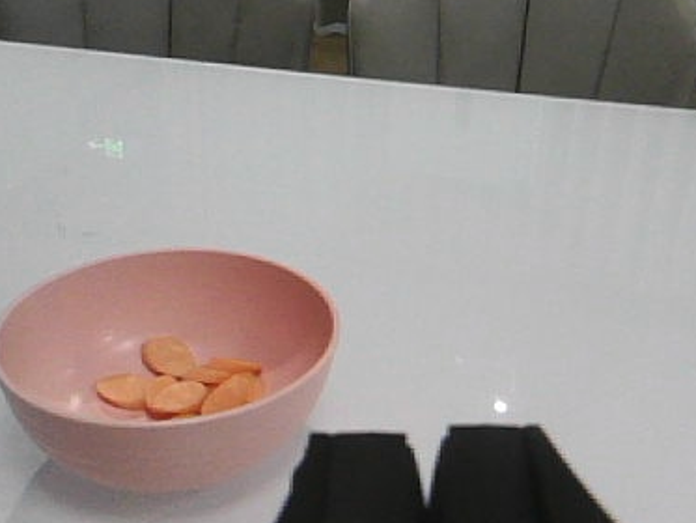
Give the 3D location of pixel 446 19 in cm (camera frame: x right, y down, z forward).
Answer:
(14.1, -34.4, 129.9)

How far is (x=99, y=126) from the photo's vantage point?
0.75 meters

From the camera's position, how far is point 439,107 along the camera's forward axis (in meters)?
0.84

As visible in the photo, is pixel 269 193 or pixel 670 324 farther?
pixel 269 193

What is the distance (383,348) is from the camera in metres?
0.47

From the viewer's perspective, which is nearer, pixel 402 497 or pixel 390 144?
pixel 402 497

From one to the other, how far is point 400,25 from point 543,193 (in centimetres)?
65.5

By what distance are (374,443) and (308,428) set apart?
301 mm

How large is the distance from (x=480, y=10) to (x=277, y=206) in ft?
2.57

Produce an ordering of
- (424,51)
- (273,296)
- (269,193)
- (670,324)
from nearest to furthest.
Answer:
(273,296) < (670,324) < (269,193) < (424,51)

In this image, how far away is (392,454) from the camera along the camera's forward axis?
11.4cm

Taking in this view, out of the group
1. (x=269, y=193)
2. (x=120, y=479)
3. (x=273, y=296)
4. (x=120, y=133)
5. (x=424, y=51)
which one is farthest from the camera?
(x=424, y=51)

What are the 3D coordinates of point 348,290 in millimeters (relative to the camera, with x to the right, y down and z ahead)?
(0, 16, 525)

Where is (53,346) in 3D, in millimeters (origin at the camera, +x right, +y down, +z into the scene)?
(-120, 35, 388)

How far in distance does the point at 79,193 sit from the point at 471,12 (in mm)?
817

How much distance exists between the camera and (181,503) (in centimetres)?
36.7

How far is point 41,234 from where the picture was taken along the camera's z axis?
1.885 feet

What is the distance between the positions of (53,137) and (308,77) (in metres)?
0.27

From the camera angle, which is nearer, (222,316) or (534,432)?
(534,432)

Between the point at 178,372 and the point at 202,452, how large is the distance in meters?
0.10

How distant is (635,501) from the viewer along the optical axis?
0.38 m

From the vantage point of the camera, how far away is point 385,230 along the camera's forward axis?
598mm

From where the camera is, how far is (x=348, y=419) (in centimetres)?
41.8
